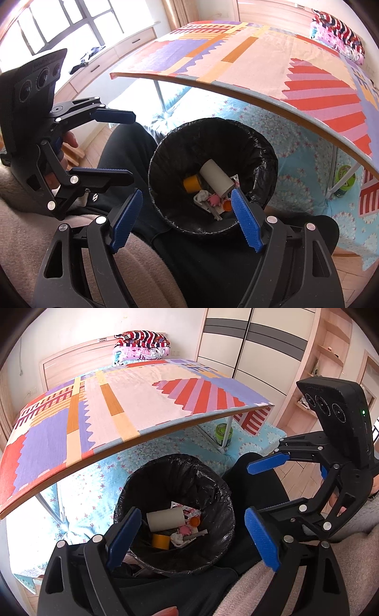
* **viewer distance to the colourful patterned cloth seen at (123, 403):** 24 centimetres.
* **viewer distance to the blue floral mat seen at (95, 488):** 39 centimetres.
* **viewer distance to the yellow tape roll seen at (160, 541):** 32 centimetres.
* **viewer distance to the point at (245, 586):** 15 centimetres.
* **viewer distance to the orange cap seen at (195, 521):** 40 centimetres.
